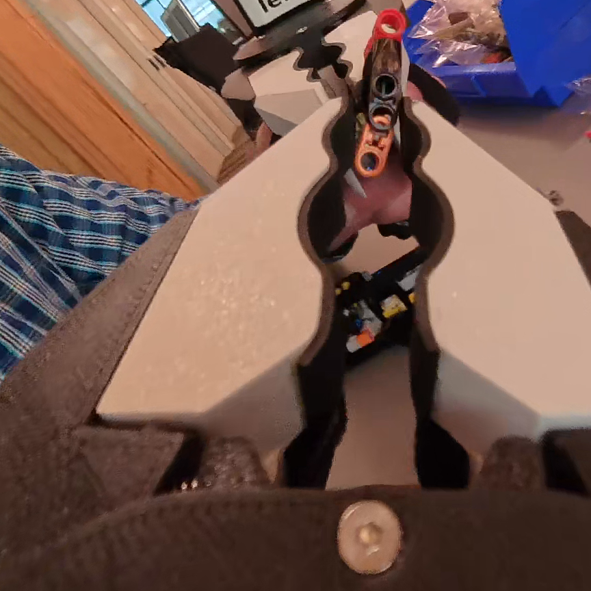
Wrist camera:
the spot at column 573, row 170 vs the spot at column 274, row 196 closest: the spot at column 274, row 196
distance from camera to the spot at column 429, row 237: 10.2 centimeters
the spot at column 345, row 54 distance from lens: 18.7 centimeters
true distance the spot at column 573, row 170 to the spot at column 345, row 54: 21.5 centimeters
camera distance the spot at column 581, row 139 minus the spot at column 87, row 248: -7.8 centimeters
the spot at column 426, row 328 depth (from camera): 7.5 centimeters
